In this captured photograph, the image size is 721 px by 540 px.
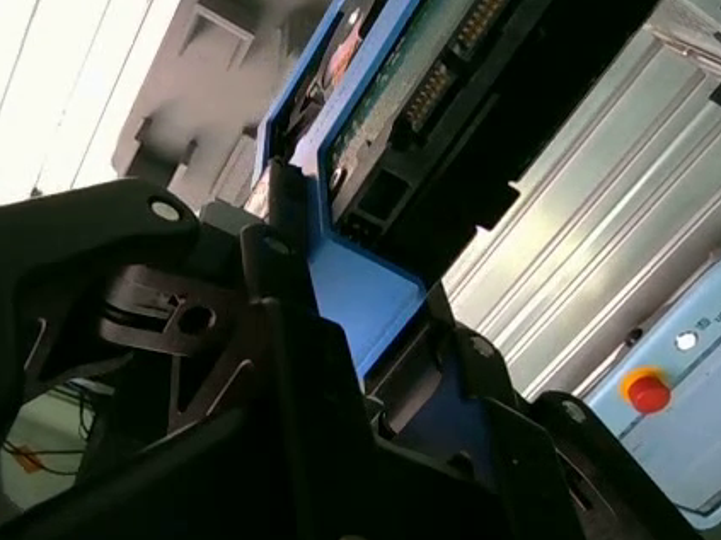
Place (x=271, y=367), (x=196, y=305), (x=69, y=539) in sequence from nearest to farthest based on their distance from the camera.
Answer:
(x=69, y=539)
(x=271, y=367)
(x=196, y=305)

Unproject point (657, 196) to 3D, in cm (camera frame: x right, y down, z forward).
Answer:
(21.6, -5.3, 51.7)

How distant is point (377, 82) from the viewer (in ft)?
0.49

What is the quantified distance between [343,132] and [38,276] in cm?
8.9

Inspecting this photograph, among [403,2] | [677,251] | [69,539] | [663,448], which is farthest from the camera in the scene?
[663,448]

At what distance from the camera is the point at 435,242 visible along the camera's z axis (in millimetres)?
135

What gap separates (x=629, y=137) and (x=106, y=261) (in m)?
0.47

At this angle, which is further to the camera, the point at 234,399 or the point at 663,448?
the point at 663,448

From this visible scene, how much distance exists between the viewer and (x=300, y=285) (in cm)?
10.9

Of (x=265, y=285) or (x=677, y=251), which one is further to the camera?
(x=677, y=251)

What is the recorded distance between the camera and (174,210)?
108 mm

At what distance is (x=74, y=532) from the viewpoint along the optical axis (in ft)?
0.19

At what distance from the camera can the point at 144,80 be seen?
0.43 metres

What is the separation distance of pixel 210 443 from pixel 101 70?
417 millimetres

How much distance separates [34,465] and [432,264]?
1.60m

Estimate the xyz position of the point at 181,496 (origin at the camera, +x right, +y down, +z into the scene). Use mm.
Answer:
(-19, 24, 68)

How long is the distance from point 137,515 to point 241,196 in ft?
1.39

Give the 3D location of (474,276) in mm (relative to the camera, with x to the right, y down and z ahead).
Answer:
(88, 6, 540)

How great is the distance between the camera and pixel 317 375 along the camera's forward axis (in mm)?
87

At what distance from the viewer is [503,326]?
1.860 feet

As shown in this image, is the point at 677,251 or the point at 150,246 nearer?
the point at 150,246

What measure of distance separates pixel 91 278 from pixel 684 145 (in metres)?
0.49

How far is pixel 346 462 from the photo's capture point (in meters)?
0.08
